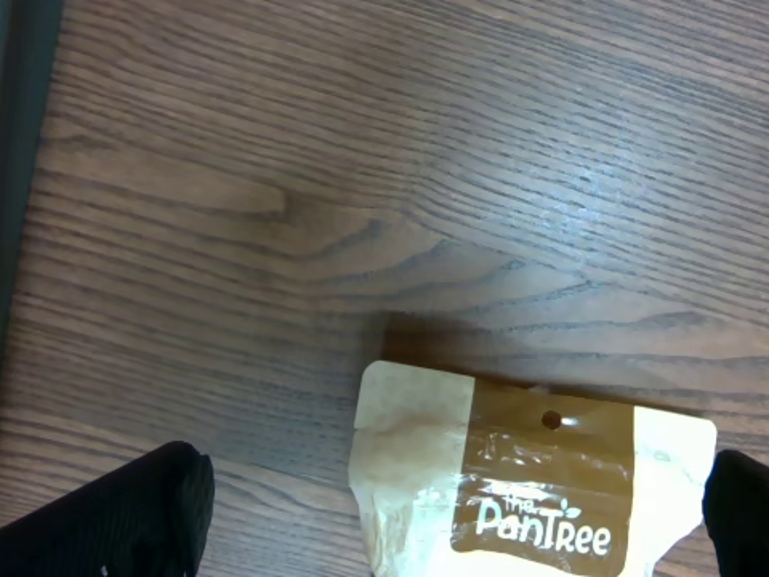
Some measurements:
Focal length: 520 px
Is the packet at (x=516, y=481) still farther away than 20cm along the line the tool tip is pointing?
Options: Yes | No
No
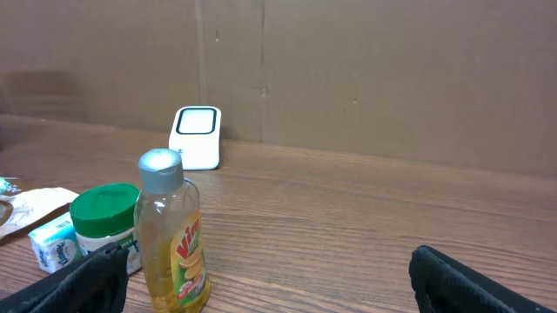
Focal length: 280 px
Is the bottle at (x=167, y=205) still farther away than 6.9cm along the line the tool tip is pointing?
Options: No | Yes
Yes
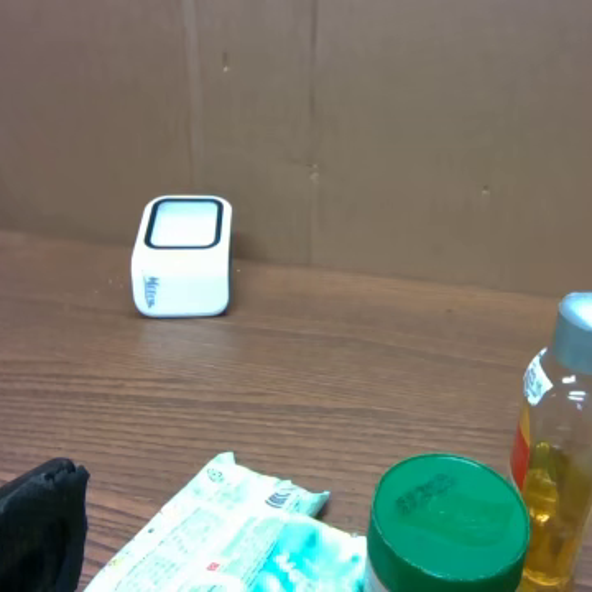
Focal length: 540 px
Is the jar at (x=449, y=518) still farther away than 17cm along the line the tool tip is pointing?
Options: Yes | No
No
